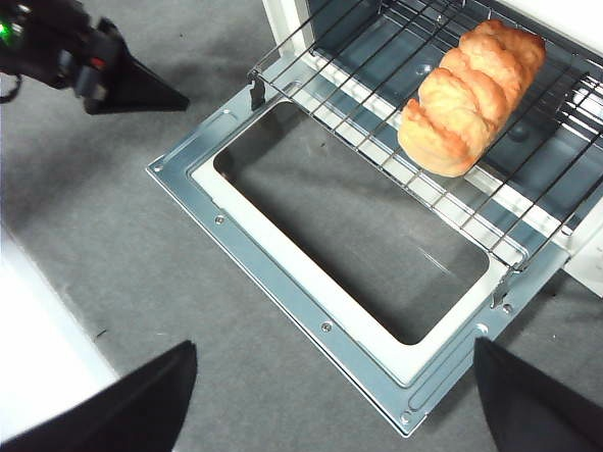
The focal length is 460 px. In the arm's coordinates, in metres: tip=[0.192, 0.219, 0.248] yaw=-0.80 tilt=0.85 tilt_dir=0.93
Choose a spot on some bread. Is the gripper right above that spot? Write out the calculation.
Bread: pixel (480, 84)
Going straight down, the gripper lands at: (389, 430)
Offset right in the picture: about 0.070 m
Offset up in the picture: about 0.178 m
Picture right, in the arm's axes = (cos(yaw), sin(yaw)) = (cos(-0.80), sin(-0.80)) = (0.697, -0.717)
Picture up, in the arm's axes = (-sin(yaw), cos(yaw)) = (0.717, 0.697)
Move = offset right * picture right + offset up * picture up = 0.070 * (0.697, -0.717) + 0.178 * (0.717, 0.697) = (0.176, 0.074) m
Goal = tip + move = (0.192, 0.219) + (0.176, 0.074) = (0.368, 0.293) m
Length of the move = sqrt(0.176^2 + 0.074^2) = 0.191 m
Lined up (within 0.02 m)? 0.191 >= 0.02, so no
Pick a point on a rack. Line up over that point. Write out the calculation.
Rack: pixel (345, 65)
Going straight down, the gripper lands at: (389, 430)
Offset right in the picture: about -0.023 m
Offset up in the picture: about 0.301 m
Picture right, in the arm's axes = (cos(yaw), sin(yaw)) = (cos(-0.80), sin(-0.80)) = (0.697, -0.717)
Picture up, in the arm's axes = (-sin(yaw), cos(yaw)) = (0.717, 0.697)
Move = offset right * picture right + offset up * picture up = -0.023 * (0.697, -0.717) + 0.301 * (0.717, 0.697) = (0.200, 0.226) m
Goal = tip + move = (0.192, 0.219) + (0.200, 0.226) = (0.392, 0.445) m
Length of the move = sqrt(0.200^2 + 0.226^2) = 0.302 m
Already lined up (within 0.02 m)? 0.302 >= 0.02, so no
